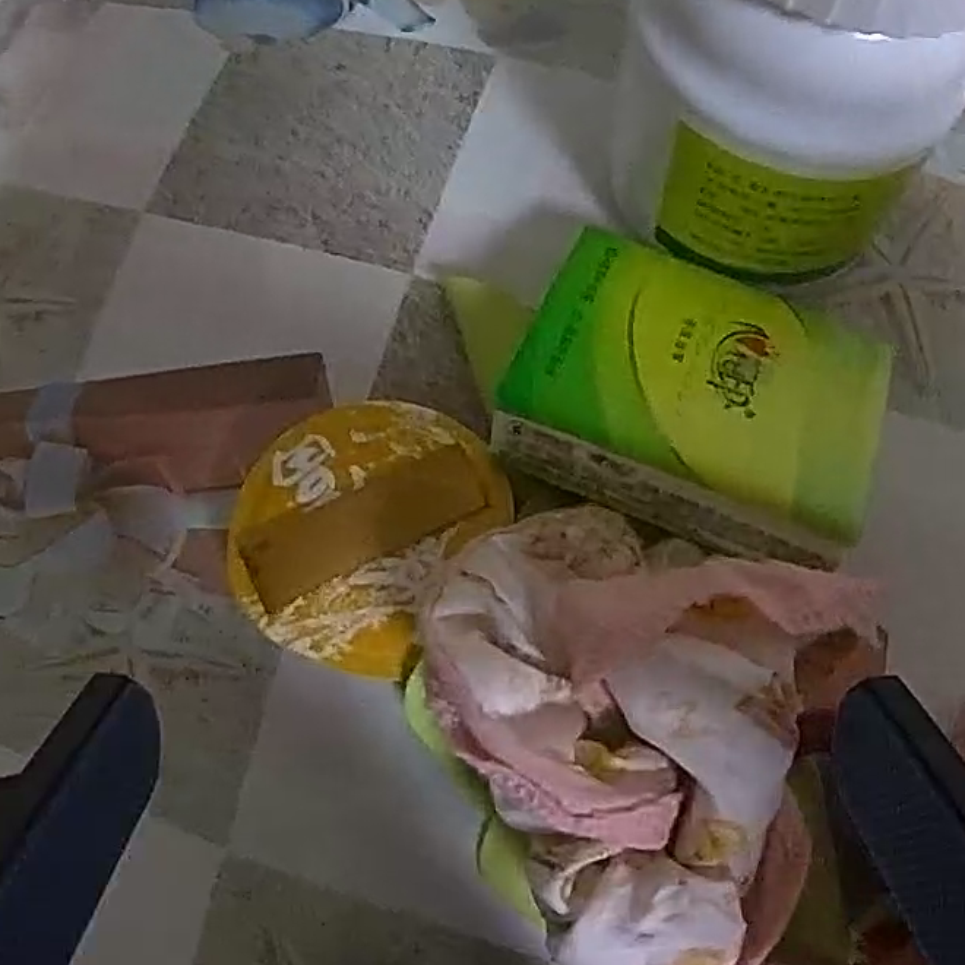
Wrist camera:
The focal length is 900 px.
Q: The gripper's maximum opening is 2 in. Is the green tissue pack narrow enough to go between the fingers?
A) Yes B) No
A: B
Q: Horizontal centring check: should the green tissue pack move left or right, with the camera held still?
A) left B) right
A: A
